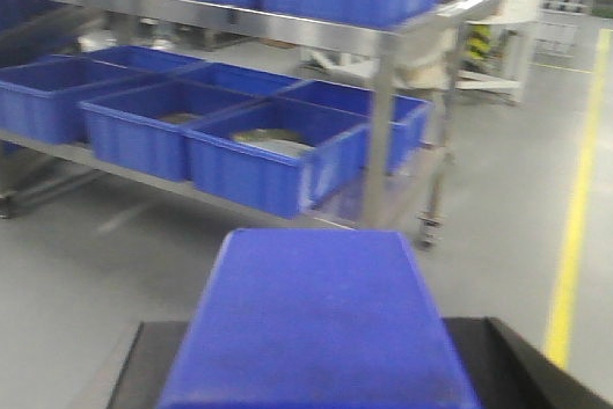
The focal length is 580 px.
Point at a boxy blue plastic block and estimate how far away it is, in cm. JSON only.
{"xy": [318, 384], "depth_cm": 7.5}
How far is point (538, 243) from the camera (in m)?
2.25
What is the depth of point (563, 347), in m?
1.74
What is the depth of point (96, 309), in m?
1.76
